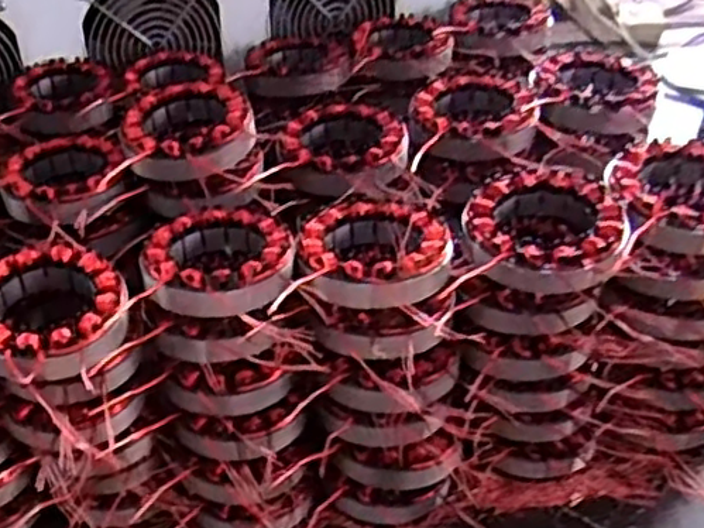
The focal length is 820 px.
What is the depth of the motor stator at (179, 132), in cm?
53.3
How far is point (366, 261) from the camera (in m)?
0.457
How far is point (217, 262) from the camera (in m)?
0.454
